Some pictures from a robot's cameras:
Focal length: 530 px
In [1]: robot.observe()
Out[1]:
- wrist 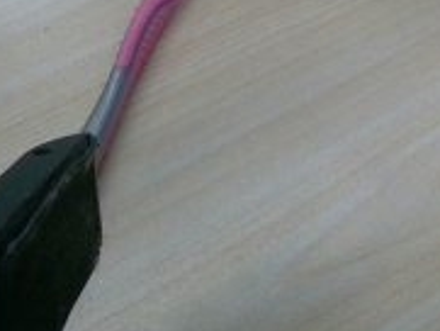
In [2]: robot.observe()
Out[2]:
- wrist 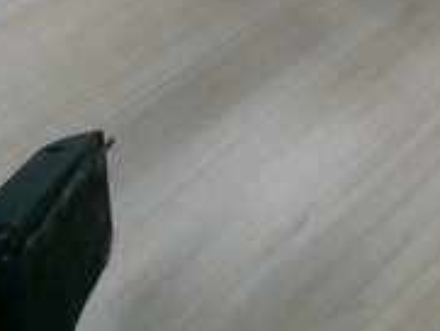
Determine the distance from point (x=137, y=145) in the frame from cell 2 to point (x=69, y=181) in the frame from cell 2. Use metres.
As the crow flies, point (x=137, y=145) in the frame from cell 2 to point (x=69, y=181) in the frame from cell 2 is 0.07 m.

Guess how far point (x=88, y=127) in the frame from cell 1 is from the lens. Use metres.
The distance between the lens and point (x=88, y=127) in the frame from cell 1 is 0.16 m.

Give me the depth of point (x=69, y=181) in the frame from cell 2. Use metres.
The photo places point (x=69, y=181) in the frame from cell 2 at a depth of 0.07 m.

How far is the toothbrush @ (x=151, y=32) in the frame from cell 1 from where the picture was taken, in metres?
The distance between the camera and the toothbrush @ (x=151, y=32) in the frame from cell 1 comes out to 0.18 m.

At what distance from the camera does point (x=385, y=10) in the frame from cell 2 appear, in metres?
The estimated depth of point (x=385, y=10) in the frame from cell 2 from the camera is 0.17 m.

